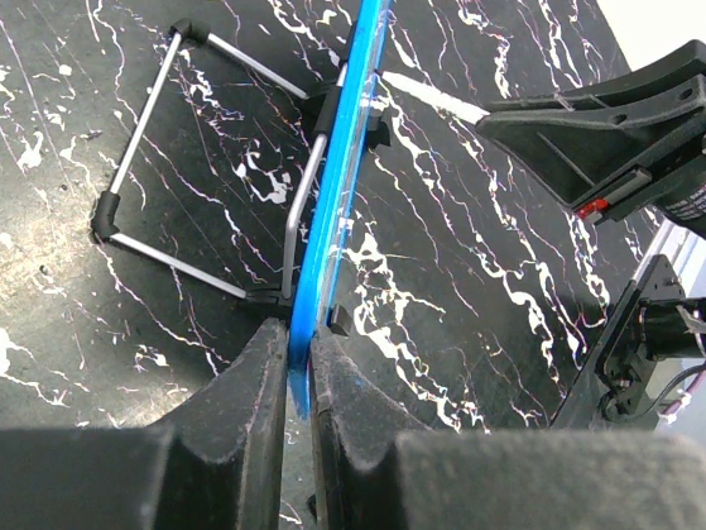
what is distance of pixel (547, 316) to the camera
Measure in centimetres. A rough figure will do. roughly 53 centimetres
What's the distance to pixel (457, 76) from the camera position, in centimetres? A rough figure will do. roughly 50 centimetres
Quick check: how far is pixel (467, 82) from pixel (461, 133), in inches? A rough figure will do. roughly 2 inches
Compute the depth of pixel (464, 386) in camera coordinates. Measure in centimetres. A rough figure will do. roughly 45 centimetres
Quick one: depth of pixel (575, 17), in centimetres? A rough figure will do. roughly 64 centimetres
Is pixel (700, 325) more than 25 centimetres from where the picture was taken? yes
